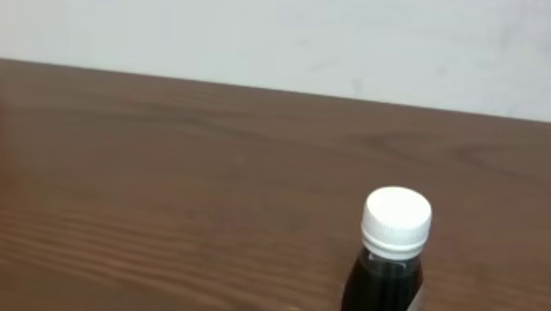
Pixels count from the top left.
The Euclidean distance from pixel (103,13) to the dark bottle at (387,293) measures 540 mm.
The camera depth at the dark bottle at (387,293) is 240 mm.
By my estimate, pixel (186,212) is 417 mm from the camera.
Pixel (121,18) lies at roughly 649 mm from the camera.
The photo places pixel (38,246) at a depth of 378 mm.
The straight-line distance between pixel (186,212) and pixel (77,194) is 97 mm.
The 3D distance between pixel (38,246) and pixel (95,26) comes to 366 mm.
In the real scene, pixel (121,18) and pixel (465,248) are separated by 480 mm, point to point.
